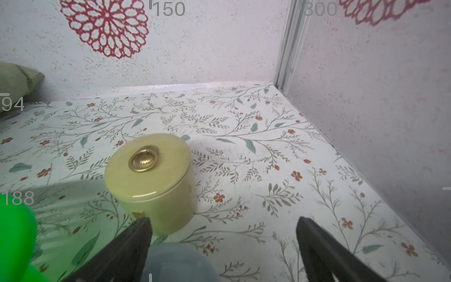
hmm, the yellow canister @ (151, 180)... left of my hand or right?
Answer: left
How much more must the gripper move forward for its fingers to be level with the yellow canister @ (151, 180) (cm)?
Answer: 4.6cm
